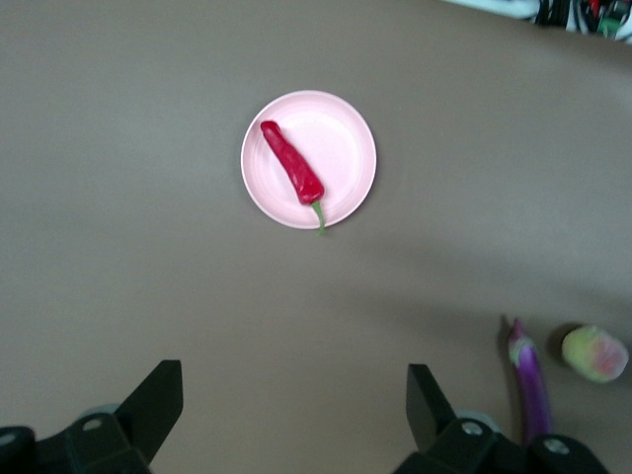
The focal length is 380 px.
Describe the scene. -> A plain grey-brown surface is seen from above, with a red chili pepper on a pink plate. Near the lower right are a purple eggplant-like item and a pale yellow-green and pink rounded item. Black gripper fingers show at the bottom, and some wires and electronics are visible in the top right corner.
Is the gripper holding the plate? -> No, the gripper isn't holding the plate.
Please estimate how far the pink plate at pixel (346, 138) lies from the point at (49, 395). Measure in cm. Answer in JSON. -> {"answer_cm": 65.0}
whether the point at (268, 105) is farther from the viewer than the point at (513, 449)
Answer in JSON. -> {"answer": true}
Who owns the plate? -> Can't tell from the photo.
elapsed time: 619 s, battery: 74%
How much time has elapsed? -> 619 s
